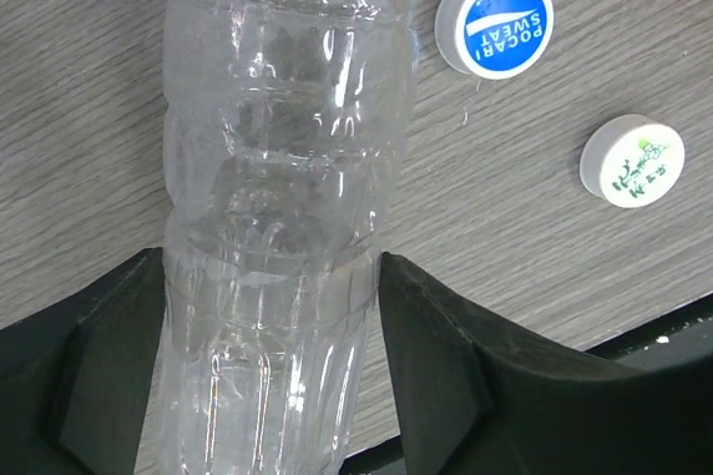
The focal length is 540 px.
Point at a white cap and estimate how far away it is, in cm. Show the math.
Position in the image: (633, 157)
Edge pixels: (589, 139), (675, 182)
Span in pixels = √((675 - 589)² + (182 - 139)²) = 96 px
True span ≈ 3.2 cm
Depth = focal length × true span / span in pixels = 540 × 3.2 / 96 = 18.0 cm
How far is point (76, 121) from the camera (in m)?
0.163
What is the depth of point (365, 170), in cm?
12.3
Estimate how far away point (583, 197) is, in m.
0.190
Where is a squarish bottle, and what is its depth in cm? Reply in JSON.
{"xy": [288, 30], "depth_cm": 10.9}
